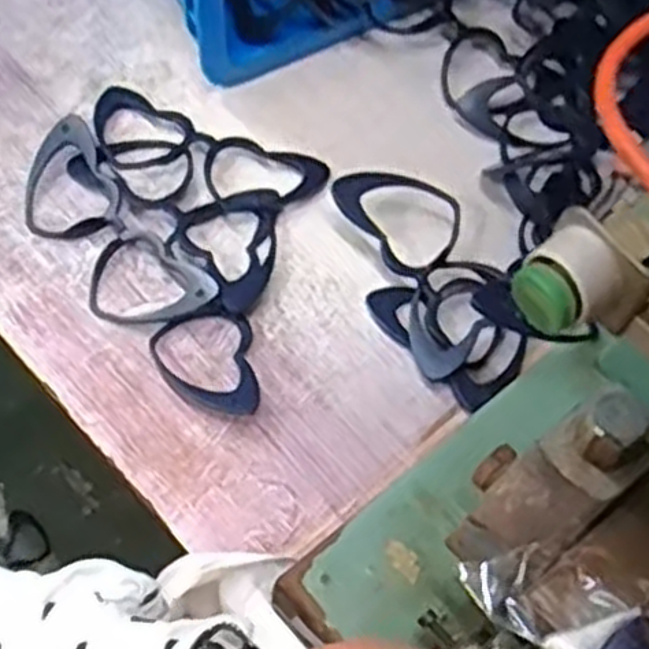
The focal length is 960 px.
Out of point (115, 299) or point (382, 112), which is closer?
point (115, 299)

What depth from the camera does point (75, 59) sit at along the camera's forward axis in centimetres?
63.6

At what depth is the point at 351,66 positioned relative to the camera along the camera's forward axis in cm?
65.0

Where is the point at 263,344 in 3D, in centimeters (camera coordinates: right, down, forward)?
(-3.5, 1.2, 53.5)

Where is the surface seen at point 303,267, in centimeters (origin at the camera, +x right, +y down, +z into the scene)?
(-1.3, -3.1, 56.2)

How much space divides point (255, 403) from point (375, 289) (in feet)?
0.332

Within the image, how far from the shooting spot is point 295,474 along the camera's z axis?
497 millimetres

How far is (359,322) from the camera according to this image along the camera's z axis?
54.7 cm

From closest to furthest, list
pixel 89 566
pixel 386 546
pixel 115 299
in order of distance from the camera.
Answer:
pixel 89 566
pixel 386 546
pixel 115 299

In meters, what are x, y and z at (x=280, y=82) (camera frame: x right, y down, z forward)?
(-0.030, -0.152, 0.644)

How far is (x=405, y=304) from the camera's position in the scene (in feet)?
1.797

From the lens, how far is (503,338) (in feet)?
1.778

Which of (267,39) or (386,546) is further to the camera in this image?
(267,39)

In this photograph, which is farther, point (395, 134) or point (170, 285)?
point (395, 134)

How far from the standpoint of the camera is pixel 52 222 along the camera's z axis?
56.6cm

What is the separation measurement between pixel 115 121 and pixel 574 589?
0.434m

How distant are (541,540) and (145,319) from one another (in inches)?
11.79

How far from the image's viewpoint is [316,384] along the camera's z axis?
0.526 m

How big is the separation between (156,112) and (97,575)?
35.5 centimetres

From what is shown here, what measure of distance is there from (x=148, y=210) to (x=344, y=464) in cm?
19.2

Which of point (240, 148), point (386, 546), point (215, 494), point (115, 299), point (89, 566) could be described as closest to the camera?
point (89, 566)

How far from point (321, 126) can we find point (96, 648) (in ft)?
1.322

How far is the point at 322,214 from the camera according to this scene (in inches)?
22.85
